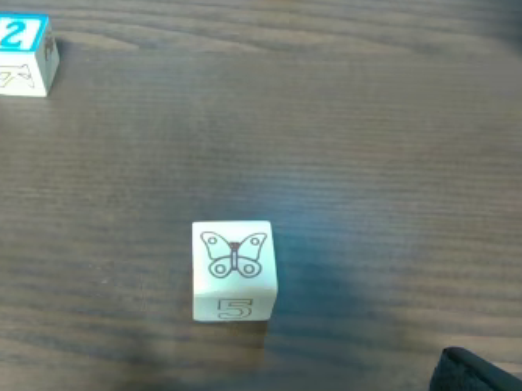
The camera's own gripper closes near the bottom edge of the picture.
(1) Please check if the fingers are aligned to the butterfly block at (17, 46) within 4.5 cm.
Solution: no
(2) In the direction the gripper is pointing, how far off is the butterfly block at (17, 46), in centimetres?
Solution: Looking down the gripper's axis, the fingertips are behind the butterfly block at (17, 46) by 18.7 cm.
